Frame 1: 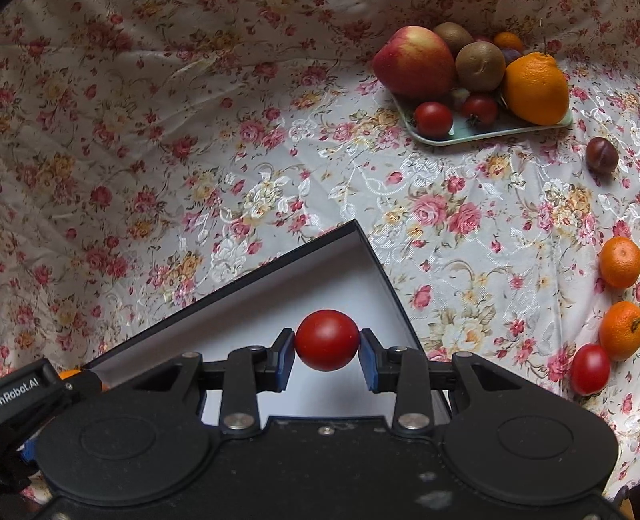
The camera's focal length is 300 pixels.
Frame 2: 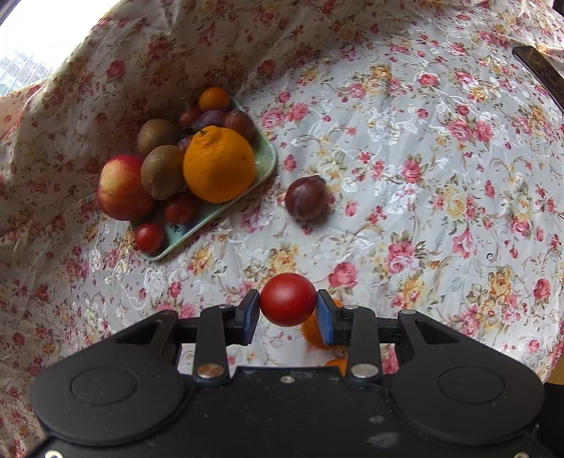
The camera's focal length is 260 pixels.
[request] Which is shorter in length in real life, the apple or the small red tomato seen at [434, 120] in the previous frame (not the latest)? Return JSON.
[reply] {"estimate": "small red tomato"}
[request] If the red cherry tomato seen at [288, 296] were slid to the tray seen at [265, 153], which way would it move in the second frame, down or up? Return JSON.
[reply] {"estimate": "up"}
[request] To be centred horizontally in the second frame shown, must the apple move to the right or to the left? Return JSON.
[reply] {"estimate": "right"}
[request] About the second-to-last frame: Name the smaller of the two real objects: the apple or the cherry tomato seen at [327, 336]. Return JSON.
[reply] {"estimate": "cherry tomato"}
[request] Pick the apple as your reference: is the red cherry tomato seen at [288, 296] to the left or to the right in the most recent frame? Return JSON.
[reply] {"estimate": "right"}
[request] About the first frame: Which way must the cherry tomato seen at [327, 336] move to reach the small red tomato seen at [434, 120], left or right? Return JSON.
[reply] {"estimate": "right"}
